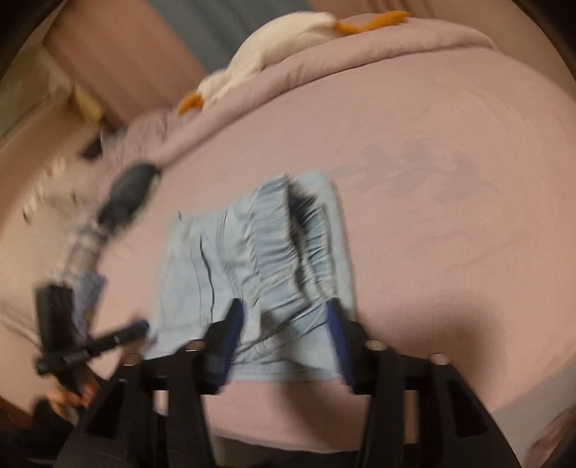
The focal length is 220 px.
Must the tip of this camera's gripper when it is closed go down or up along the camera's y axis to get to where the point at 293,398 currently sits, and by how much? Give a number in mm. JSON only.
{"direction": "down", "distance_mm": 55}

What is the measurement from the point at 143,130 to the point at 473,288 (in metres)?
1.26

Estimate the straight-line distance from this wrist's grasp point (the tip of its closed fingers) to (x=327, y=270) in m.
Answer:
0.03

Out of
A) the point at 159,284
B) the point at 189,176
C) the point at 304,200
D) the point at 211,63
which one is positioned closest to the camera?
the point at 304,200

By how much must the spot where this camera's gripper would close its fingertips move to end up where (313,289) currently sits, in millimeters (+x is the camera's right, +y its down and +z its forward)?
(14, -9, 1)

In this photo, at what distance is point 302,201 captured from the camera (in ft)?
0.55

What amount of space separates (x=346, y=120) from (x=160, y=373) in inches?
11.35

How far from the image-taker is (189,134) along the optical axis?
49.0cm

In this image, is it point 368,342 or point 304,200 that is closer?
point 368,342

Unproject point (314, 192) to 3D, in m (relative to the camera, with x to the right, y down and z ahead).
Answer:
(0.022, -0.041, 0.178)

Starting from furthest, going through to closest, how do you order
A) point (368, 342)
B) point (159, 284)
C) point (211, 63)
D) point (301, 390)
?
point (211, 63) → point (159, 284) → point (301, 390) → point (368, 342)

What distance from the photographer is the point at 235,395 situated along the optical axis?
124 millimetres

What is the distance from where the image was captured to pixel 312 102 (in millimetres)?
312

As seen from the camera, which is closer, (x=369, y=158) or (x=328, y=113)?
(x=369, y=158)

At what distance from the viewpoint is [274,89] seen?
40.1cm

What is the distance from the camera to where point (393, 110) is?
0.20 meters

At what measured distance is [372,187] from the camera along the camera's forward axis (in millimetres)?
160

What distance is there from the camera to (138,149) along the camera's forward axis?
2.503ft

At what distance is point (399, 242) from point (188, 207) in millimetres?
297

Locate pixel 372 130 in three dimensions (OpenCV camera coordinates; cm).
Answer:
(9.1, -11.9, 20.0)

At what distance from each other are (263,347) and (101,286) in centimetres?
38.3

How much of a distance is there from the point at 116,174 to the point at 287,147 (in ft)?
2.70

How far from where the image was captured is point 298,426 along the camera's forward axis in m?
0.09

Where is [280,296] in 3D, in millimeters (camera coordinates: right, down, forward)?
(-4, 32, 127)

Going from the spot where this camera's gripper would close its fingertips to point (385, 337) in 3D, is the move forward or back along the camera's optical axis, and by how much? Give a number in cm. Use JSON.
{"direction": "back", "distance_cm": 3.1}

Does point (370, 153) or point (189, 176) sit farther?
point (189, 176)

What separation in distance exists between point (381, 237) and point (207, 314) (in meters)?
0.15
